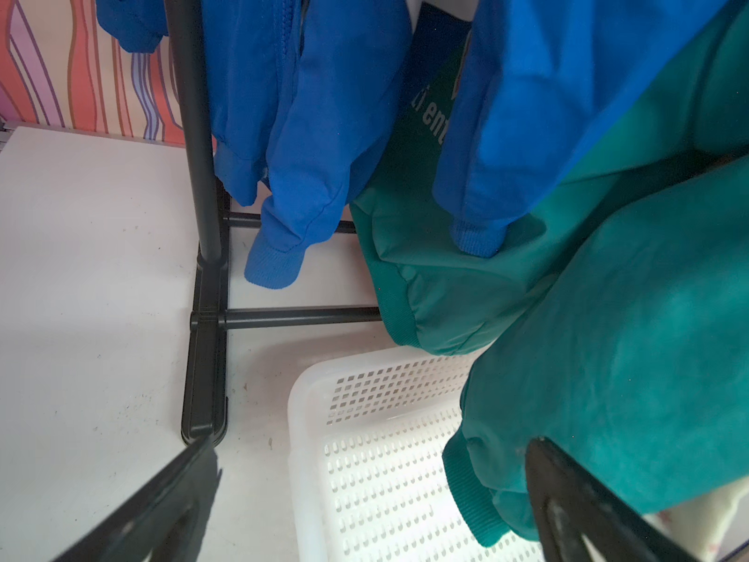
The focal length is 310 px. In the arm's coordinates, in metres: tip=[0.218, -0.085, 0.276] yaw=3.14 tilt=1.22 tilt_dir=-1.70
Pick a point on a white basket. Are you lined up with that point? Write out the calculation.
White basket: at (372, 408)
Where the gripper would land if it went straight down: (268, 534)
Gap right in the image ≈ 0.090 m
Gap up in the image ≈ 0.104 m
Image right, in the arm's axes = (cos(yaw), sin(yaw)) = (cos(3.14), sin(3.14)) = (-1.000, 0.002)
Image up, in the arm's axes = (-sin(yaw), cos(yaw)) = (-0.002, -1.000)
Move = gap right * image right + gap up * image up = 0.090 * (-1.000, 0.002) + 0.104 * (-0.002, -1.000) = (-0.090, -0.104) m
Goal = tip + move = (0.218, -0.085) + (-0.090, -0.104) = (0.128, -0.189) m
Distance to move = sqrt((-0.090)^2 + (-0.104)^2) = 0.138 m
Lined up (within 0.02 m)? 0.138 >= 0.02, so no
